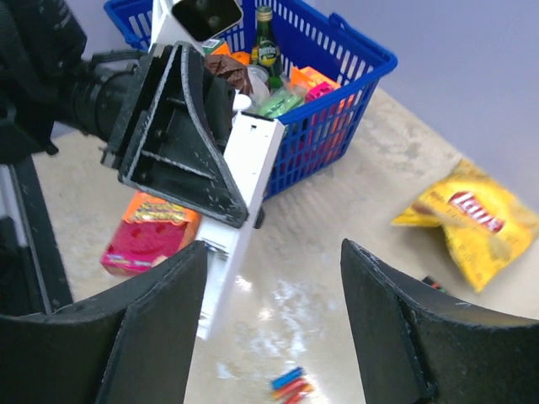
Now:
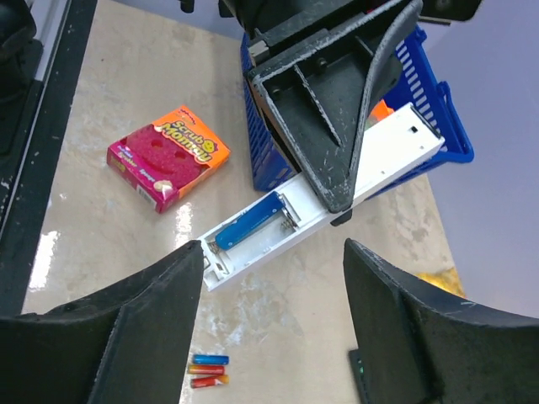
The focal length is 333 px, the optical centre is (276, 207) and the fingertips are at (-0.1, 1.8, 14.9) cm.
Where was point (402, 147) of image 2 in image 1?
[254, 145]
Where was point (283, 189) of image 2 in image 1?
[200, 234]
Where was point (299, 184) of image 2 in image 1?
[208, 223]
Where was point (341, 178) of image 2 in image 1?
[227, 200]
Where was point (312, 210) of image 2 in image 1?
[229, 234]
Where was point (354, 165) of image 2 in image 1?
[230, 184]
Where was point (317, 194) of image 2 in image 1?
[222, 221]
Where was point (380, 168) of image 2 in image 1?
[250, 172]
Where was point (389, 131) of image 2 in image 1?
[239, 140]
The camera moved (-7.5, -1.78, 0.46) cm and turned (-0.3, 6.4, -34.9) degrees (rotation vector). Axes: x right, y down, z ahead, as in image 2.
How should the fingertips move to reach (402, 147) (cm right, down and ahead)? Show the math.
In image 1: (254, 145)
Lens distortion: small
Corrected for the turn = (254, 145) rotated by (0.3, -6.4, 34.9) degrees = (259, 130)
Disparity in x = 259 - 402 = -143 px
Pixels from centre = 259 - 276 = -17 px
Depth = (focal length * move right - pixels from centre * move ahead) / disparity = (333 * (-7.5) - (-17) * 0.46) / (-143) = (-2497.5 - (-7.82)) / (-143) = -2489.68 / (-143) = 17.4 cm
Right of the camera = (x - centre x) * depth / focal length = (402 - 276) * 17.4 / 333 = 6.6 cm
Down from the camera = (y - centre y) * depth / focal length = (147 - 207) * 17.4 / 333 = -3.1 cm
From the fingertips = (right, down, depth) - fingertips = (6.6, -3.1, 17.4) - (-0.1, 1.8, 14.9) = (6.7, -4.9, 2.5) cm
Is that point where the fingertips would close? no
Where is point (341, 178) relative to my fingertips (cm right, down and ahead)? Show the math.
In image 1: (227, 200)
Lens distortion: small
Corrected for the turn = (227, 200) rotated by (0.3, -6.4, 34.9) degrees = (204, 160)
Disparity in x = 204 - 341 = -137 px
Pixels from centre = 204 - 276 = -72 px
Depth = (focal length * move right - pixels from centre * move ahead) / disparity = (333 * (-7.5) - (-72) * 0.46) / (-137) = (-2497.5 - (-33.12)) / (-137) = -2464.38 / (-137) = 18.0 cm
Right of the camera = (x - centre x) * depth / focal length = (341 - 276) * 18.0 / 333 = 3.5 cm
Down from the camera = (y - centre y) * depth / focal length = (178 - 207) * 18.0 / 333 = -1.6 cm
From the fingertips = (right, down, depth) - fingertips = (3.5, -1.6, 18.0) - (-0.1, 1.8, 14.9) = (3.6, -3.4, 3.1) cm
Is that point where the fingertips would close? no
